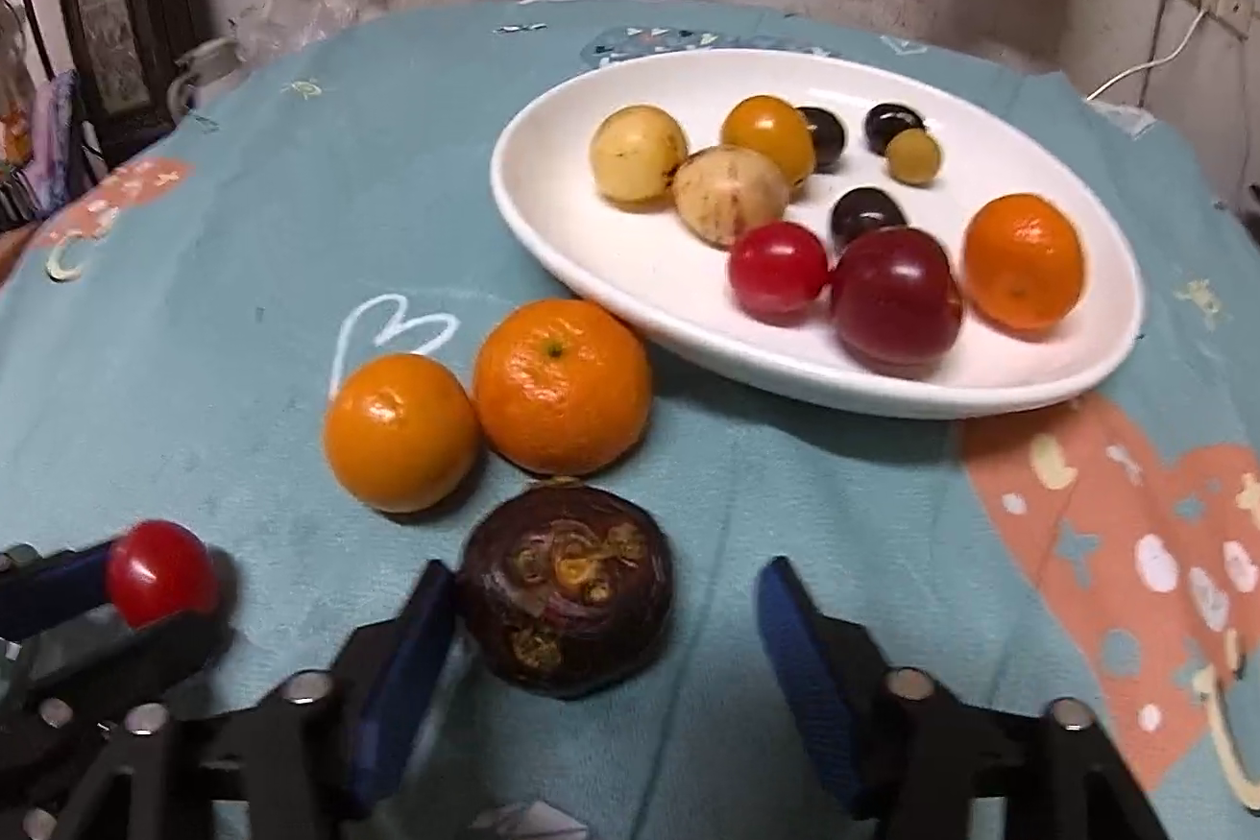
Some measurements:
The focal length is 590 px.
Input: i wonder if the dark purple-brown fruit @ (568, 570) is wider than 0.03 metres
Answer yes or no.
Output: yes
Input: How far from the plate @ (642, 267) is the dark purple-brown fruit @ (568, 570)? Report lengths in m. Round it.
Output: 0.12 metres
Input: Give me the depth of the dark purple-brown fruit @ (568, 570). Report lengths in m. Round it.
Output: 0.11 metres
